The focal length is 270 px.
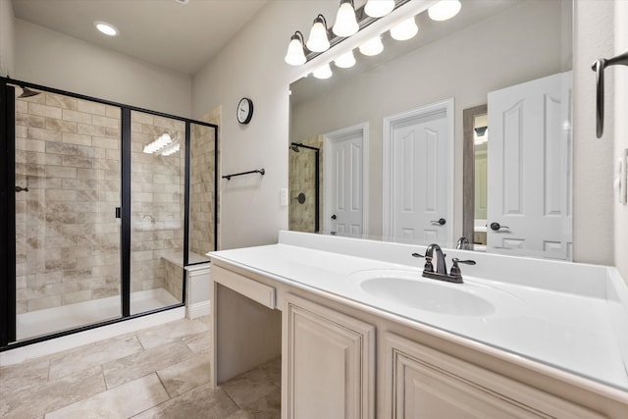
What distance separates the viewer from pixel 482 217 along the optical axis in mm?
1078

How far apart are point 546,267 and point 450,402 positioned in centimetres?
60

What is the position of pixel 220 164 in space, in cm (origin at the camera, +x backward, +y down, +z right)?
(-276, -46, -95)

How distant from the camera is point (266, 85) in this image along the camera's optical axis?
2.13 metres

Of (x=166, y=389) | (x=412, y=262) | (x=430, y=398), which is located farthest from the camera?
(x=166, y=389)

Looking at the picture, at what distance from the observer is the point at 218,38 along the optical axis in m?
2.59

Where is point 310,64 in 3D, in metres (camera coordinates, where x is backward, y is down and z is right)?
(-1.76, -0.94, -0.02)

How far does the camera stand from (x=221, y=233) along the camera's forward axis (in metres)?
2.71

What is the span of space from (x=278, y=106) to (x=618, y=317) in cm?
197

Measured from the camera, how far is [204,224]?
9.37ft

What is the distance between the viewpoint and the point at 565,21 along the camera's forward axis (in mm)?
915

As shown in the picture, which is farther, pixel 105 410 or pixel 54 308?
pixel 54 308

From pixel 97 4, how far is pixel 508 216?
10.4ft

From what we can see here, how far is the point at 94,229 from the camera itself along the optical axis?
97.3 inches

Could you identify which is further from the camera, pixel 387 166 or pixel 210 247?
pixel 210 247

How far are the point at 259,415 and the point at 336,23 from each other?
2.04 metres

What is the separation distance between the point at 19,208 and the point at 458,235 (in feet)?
10.3

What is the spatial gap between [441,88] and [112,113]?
8.46ft

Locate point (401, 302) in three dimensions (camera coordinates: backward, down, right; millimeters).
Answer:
(-1021, 351, 331)

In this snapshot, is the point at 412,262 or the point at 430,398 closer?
the point at 430,398

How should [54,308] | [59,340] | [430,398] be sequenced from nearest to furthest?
[430,398] < [59,340] < [54,308]

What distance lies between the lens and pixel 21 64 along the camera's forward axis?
2.34 meters

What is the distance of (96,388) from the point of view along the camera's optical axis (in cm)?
151
